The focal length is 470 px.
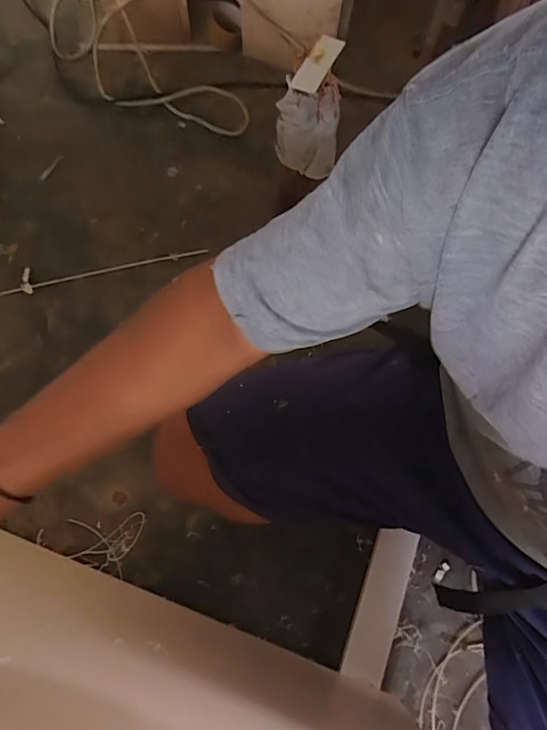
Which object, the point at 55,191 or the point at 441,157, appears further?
the point at 55,191

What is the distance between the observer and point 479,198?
0.709ft

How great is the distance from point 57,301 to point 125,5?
23.20 inches

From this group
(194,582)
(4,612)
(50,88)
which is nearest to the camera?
(4,612)

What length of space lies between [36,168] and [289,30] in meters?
0.633

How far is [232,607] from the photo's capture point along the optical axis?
28.32 inches

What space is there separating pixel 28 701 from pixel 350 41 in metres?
1.242

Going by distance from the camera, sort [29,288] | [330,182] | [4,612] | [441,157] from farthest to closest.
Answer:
1. [29,288]
2. [4,612]
3. [330,182]
4. [441,157]

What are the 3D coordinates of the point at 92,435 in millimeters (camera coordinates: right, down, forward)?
(-117, 46, 307)

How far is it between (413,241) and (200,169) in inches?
32.90

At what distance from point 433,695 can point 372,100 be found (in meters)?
1.153

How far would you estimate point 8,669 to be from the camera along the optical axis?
1.108 feet

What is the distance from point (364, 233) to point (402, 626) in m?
0.676

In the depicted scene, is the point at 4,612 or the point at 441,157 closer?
the point at 441,157

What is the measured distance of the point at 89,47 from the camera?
110.1 centimetres

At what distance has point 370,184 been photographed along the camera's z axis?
0.248 metres

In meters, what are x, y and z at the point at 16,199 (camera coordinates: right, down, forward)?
(-0.522, -0.335, 0.956)

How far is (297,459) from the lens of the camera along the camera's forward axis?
48.3 cm

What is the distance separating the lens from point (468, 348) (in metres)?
0.315

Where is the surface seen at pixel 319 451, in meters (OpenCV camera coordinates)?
(0.047, 0.088, 0.483)

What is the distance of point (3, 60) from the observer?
104.7 cm

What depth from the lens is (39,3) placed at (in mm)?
1163

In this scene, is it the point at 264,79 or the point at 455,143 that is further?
the point at 264,79
